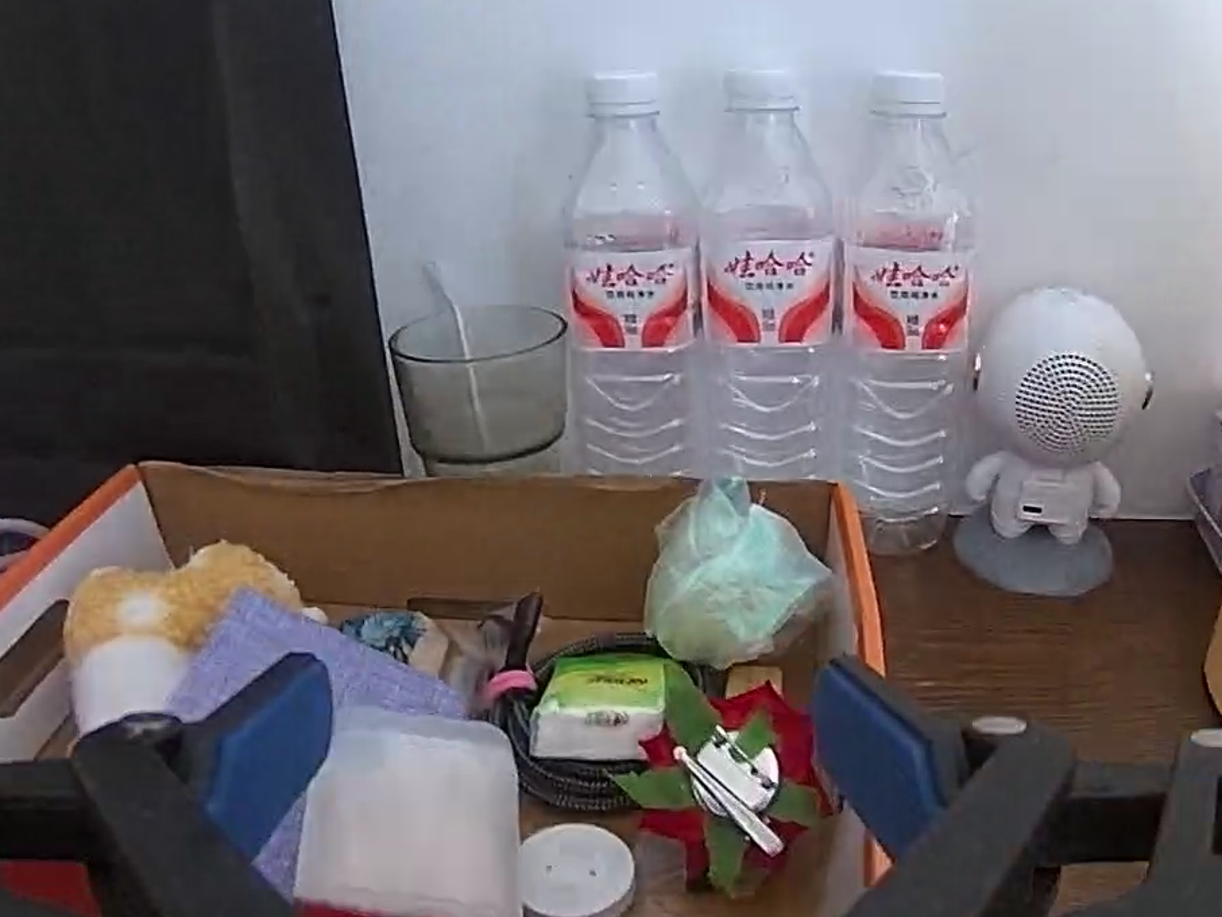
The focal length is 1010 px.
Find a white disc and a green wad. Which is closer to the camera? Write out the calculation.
White disc: at (576, 874), depth: about 29.4 cm
Green wad: at (729, 563), depth: about 34.6 cm
Compare the depths: 29.4 < 34.6
Closer: white disc
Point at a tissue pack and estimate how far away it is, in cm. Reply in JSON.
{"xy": [604, 700], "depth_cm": 32.7}
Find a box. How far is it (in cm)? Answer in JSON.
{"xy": [853, 542], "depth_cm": 34.8}
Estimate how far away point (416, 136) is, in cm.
48.7
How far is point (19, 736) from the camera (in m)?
0.347
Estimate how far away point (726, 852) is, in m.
0.280
